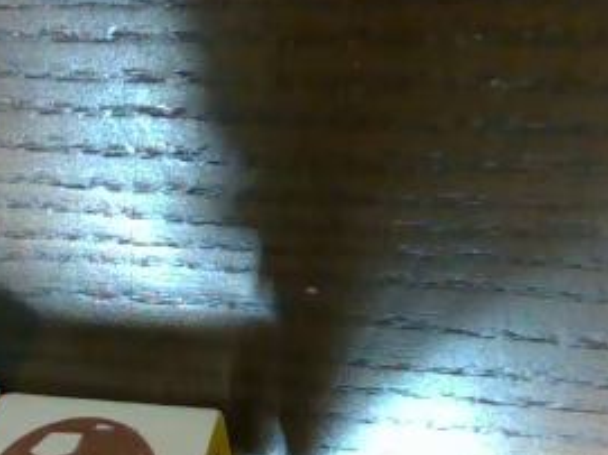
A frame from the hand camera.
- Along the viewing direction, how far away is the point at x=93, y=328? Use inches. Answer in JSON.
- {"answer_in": 3.4}
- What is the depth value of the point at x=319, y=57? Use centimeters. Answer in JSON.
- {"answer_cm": 6.4}
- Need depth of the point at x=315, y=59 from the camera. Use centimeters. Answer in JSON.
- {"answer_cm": 6.4}
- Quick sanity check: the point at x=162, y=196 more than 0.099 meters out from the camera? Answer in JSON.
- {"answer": false}
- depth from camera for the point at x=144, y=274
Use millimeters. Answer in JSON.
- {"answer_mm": 81}
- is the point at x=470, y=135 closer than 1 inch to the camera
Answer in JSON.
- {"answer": false}
